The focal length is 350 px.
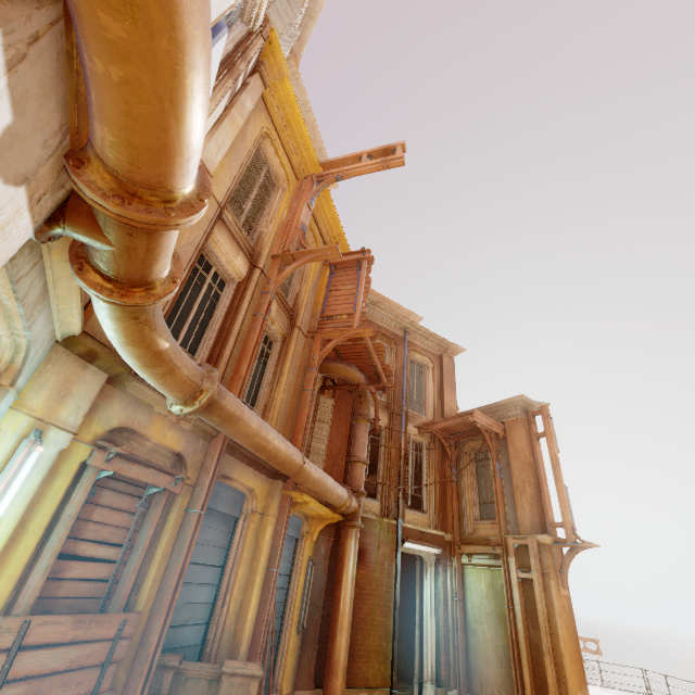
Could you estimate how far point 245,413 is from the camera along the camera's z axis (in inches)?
204

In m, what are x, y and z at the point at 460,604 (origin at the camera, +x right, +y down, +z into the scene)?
(3.70, 8.37, 11.33)

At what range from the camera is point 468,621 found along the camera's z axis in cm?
1111

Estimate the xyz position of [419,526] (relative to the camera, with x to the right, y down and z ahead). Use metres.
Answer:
(2.52, 6.23, 12.12)

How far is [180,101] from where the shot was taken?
5.04 ft

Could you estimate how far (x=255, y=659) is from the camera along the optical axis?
244 inches

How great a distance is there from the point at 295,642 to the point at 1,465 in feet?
27.1

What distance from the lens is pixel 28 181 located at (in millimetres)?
1590

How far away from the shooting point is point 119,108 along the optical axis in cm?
150

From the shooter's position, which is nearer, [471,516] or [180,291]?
[180,291]

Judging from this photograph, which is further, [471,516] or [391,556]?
[471,516]

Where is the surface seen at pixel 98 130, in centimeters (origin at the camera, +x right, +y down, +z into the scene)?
(-117, -102, 164)

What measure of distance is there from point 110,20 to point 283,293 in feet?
28.9

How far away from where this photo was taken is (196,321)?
660 cm

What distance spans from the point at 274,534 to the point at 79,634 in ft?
12.7

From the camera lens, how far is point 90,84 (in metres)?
1.48

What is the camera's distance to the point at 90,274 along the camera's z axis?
2451 mm

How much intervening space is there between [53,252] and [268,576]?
6843 mm

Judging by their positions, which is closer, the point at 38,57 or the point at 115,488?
the point at 38,57

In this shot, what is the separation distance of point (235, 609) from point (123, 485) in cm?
354

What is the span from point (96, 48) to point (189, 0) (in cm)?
41

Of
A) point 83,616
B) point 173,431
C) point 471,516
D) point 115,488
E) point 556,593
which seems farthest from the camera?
point 471,516

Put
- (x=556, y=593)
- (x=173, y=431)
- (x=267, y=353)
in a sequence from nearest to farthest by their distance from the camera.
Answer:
(x=173, y=431) → (x=267, y=353) → (x=556, y=593)
